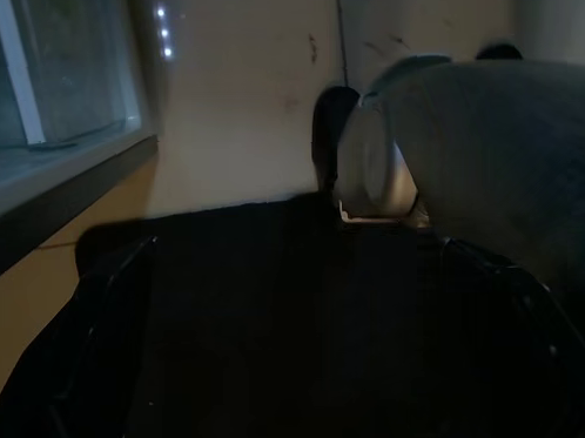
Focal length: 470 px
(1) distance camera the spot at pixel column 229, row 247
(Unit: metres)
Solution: 0.616
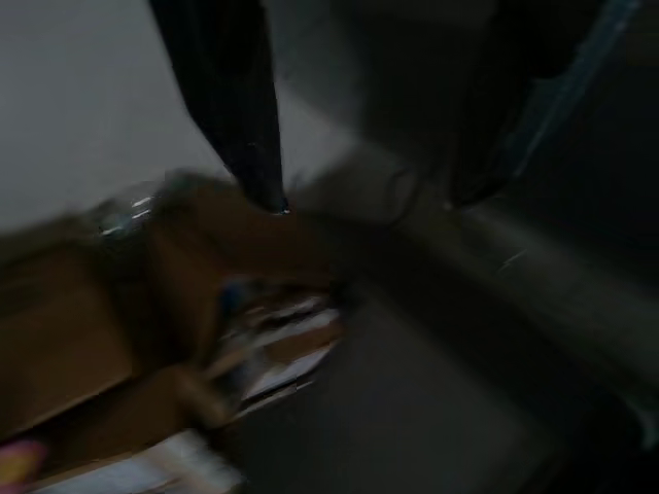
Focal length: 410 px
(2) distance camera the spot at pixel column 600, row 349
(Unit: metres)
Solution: 0.932
